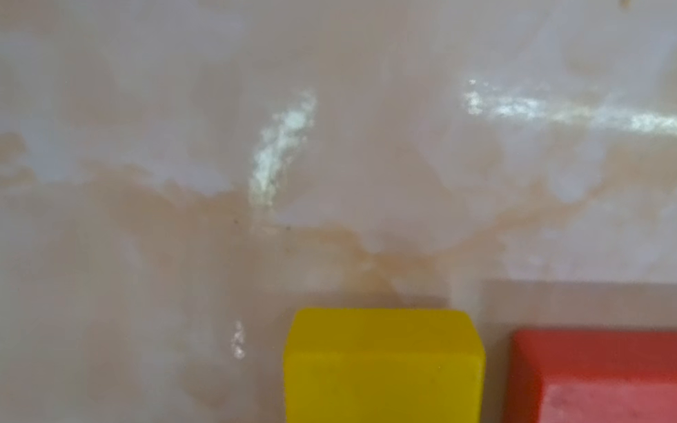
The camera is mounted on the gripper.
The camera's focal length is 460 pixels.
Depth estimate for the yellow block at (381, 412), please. 68mm
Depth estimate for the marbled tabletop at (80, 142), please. 79mm
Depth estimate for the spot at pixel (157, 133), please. 78mm
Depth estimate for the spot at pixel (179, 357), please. 87mm
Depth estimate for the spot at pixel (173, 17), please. 74mm
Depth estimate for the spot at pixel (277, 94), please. 75mm
